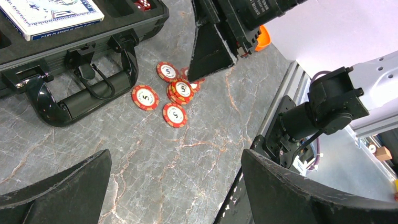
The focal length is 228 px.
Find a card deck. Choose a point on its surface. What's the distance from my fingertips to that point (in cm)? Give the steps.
Where the fingertips would meet: pixel (175, 155), depth ≈ 14.9 cm
Card deck: pixel (49, 13), depth ≈ 22.0 cm
Forward = object depth - fingertip depth = 22.0 - 14.9 = 7.1 cm
Right of the fingertips ≈ -12.4 cm
Down from the fingertips ≈ -13.0 cm
Distance = √(forward² + right² + down²) = √(7.1² + (-12.4)² + (-13.0)²) = 19.3 cm
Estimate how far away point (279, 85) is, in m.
0.558
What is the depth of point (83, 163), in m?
0.115
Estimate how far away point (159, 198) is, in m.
0.267
